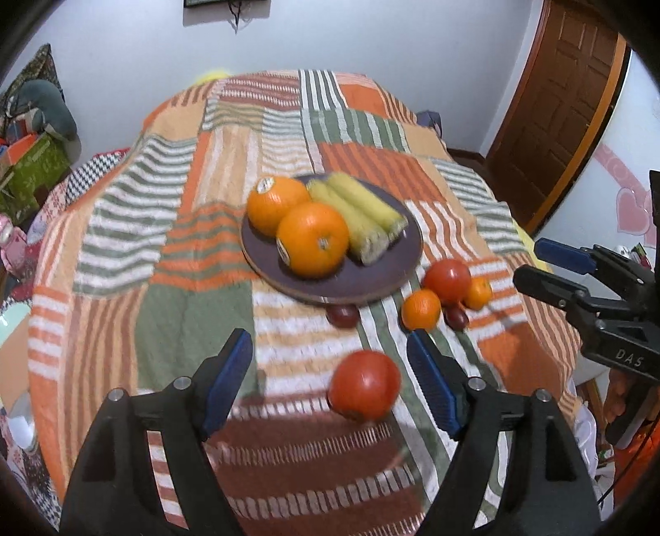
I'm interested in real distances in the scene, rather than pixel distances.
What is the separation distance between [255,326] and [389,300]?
11.8 centimetres

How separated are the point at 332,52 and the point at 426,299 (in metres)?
1.36

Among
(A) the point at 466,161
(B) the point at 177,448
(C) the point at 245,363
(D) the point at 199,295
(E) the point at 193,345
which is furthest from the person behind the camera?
(A) the point at 466,161

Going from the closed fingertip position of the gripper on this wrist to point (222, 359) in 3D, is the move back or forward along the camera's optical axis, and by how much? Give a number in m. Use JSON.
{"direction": "back", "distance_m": 0.045}

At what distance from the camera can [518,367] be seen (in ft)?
0.60

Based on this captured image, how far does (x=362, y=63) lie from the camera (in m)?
1.05

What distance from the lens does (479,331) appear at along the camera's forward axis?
211 mm

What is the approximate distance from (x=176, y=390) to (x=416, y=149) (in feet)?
1.81

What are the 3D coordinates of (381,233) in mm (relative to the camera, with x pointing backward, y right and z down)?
(-231, 47, -30)

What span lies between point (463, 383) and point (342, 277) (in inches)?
6.68

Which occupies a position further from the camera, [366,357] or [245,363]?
[366,357]

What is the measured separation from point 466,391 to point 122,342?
23.7cm

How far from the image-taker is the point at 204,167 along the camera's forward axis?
0.32 meters

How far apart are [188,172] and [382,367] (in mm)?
350

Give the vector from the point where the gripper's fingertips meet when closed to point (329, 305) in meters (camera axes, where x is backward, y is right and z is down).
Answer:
(-0.077, 0.000, -0.002)

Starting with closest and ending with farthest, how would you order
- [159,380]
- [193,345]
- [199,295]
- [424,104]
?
[159,380] → [193,345] → [199,295] → [424,104]

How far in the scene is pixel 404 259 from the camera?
247mm

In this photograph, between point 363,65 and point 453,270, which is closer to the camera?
point 453,270

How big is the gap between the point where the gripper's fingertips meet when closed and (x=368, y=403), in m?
0.05

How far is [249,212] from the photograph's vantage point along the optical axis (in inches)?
9.15

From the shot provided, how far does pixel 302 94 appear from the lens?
48.6 centimetres

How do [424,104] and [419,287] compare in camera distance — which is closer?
[419,287]

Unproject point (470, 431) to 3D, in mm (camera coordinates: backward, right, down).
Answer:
(-51, 38, 45)

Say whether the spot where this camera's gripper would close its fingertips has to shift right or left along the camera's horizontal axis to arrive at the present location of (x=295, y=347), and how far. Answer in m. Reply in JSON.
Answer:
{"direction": "left", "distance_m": 0.026}

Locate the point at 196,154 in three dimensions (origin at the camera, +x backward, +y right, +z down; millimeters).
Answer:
(-328, -210, -173)

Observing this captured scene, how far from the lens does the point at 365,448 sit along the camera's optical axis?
0.445ft

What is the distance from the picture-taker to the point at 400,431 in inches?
5.66
